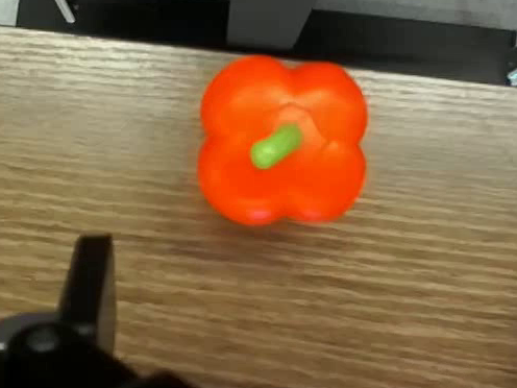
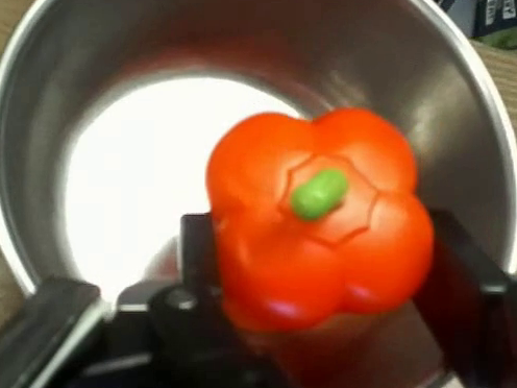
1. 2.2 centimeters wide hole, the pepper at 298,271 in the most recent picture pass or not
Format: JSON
{"value": false}
